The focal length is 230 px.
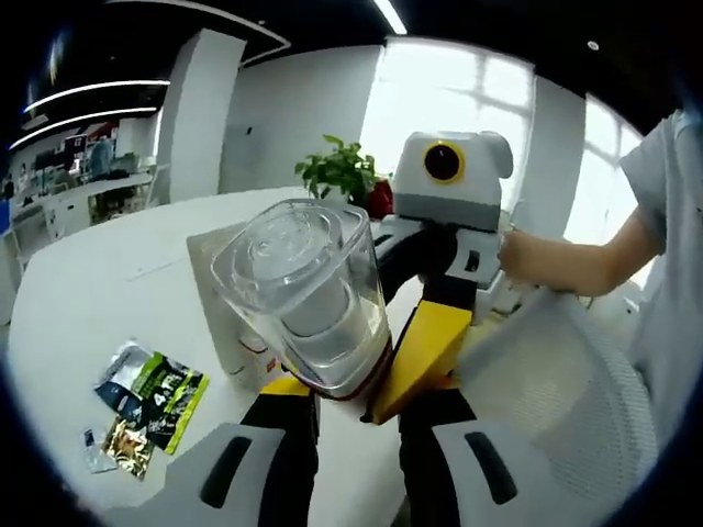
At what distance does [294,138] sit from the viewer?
102.39 inches

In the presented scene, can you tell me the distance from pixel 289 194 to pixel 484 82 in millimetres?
2312

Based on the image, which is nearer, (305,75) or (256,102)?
(305,75)

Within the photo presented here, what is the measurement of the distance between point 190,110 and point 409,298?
2.994 m

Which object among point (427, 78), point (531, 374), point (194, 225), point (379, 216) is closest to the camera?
point (531, 374)

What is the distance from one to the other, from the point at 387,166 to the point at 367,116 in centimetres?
64.4

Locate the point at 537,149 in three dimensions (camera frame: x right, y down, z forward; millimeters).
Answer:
(1829, -1144, 1593)

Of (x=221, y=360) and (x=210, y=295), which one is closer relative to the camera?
(x=210, y=295)

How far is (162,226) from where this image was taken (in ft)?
1.842

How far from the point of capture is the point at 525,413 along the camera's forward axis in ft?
0.491

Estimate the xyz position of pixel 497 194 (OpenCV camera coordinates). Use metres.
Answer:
(0.088, -0.043, 0.122)

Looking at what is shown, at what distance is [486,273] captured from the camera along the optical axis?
9.8cm

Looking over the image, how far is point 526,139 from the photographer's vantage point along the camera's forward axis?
1628mm

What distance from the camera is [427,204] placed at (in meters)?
0.149

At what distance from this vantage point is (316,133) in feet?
8.176

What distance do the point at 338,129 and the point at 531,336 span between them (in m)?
2.763

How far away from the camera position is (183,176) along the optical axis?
2065 millimetres
